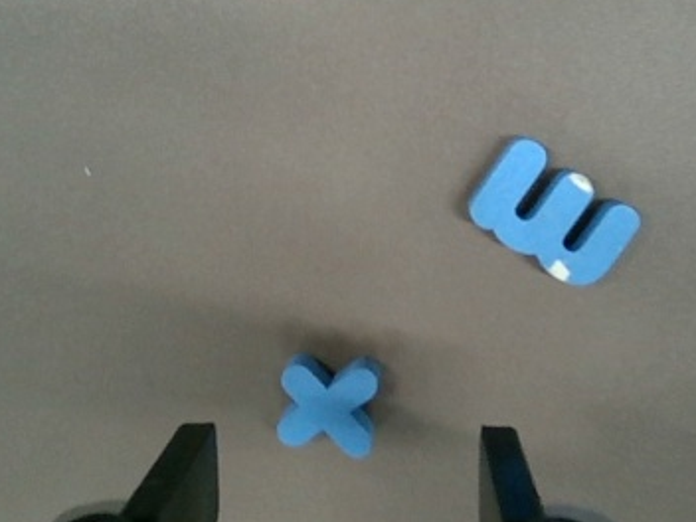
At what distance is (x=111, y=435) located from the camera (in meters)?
0.213

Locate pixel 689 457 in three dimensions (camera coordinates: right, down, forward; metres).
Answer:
(0.089, 0.051, 0.199)

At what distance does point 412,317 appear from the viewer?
19.7 cm

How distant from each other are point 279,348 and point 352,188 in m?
0.046

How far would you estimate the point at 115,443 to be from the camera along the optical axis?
213 millimetres

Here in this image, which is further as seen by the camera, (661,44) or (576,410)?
(576,410)

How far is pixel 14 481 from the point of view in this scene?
21.9 centimetres

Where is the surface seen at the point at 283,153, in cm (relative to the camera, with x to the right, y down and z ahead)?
(-1.6, -2.7, 18.9)

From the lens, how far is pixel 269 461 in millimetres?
210

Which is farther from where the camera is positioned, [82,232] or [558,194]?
[82,232]

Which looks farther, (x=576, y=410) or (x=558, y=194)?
(x=576, y=410)

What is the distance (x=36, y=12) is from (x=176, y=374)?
9.7 centimetres

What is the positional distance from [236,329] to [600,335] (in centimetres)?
9.3

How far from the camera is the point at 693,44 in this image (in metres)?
0.173

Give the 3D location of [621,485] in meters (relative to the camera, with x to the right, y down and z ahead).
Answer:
(0.072, 0.059, 0.203)

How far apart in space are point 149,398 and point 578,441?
113 mm

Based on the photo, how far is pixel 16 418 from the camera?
0.701ft

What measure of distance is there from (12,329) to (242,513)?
78mm

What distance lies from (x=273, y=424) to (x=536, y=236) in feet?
0.279

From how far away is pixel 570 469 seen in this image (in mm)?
203

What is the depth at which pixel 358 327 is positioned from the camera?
199 mm
